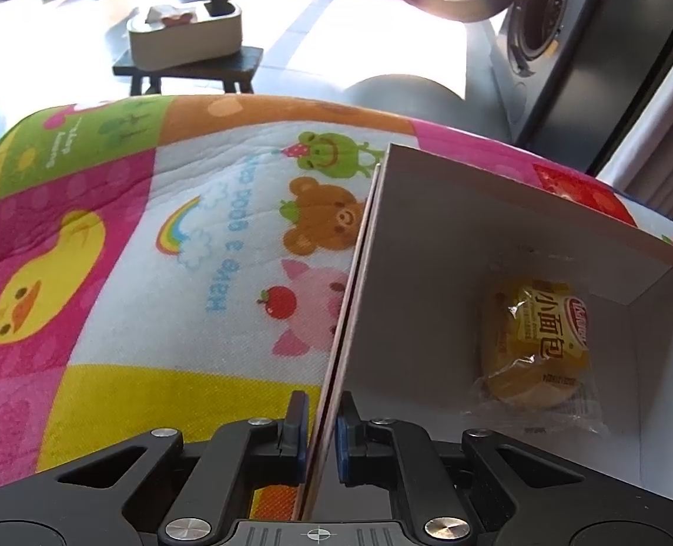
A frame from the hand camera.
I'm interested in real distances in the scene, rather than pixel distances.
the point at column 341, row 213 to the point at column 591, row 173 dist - 775 mm
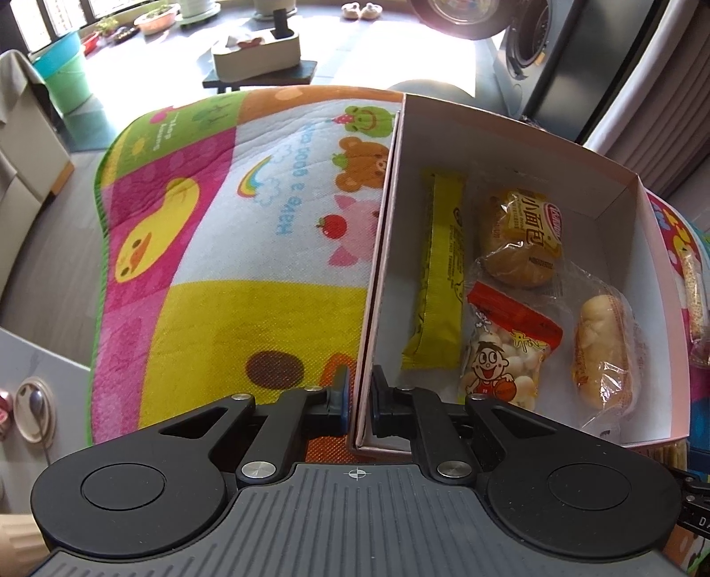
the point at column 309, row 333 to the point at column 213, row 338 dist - 57 mm
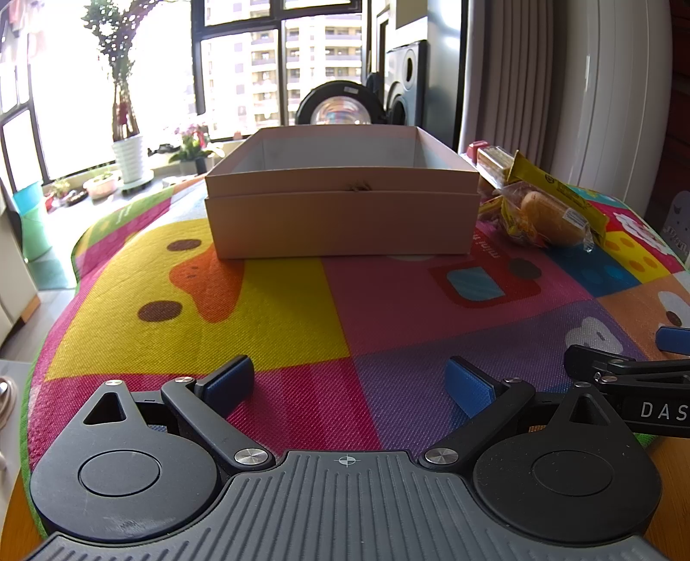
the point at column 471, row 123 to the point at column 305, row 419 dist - 869 mm
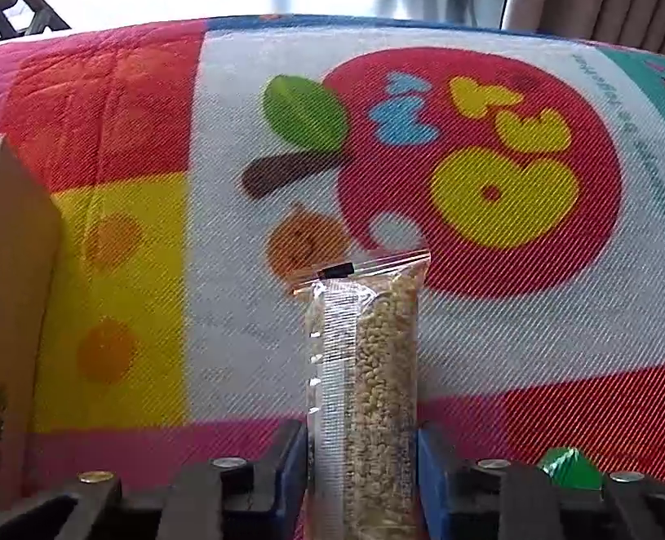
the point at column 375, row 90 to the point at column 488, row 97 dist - 47 mm
